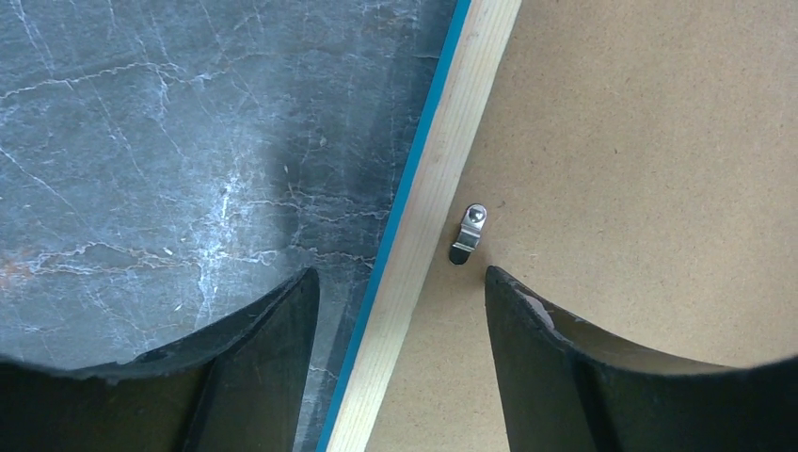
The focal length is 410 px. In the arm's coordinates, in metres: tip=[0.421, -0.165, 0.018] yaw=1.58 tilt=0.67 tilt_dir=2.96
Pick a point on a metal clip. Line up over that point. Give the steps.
Metal clip: pixel (472, 223)
Going straight down, the gripper lands at: (399, 277)
Gap right in the picture ≈ 0.028 m
Gap up in the picture ≈ 0.019 m
Picture right, in the arm's axes = (cos(yaw), sin(yaw)) = (cos(1.58), sin(1.58)) = (-0.009, 1.000)
Picture up, in the arm's axes = (-sin(yaw), cos(yaw)) = (-1.000, -0.009)
Move = gap right · picture right + gap up · picture up = 0.028 · (-0.009, 1.000) + 0.019 · (-1.000, -0.009) = (-0.019, 0.028) m
Goal = tip + move = (0.421, -0.165) + (-0.019, 0.028) = (0.402, -0.137) m
Length of the move = √((-0.019)² + 0.028²) = 0.034 m
Lined up already (within 0.02 m)? 0.034 ≥ 0.02, so no
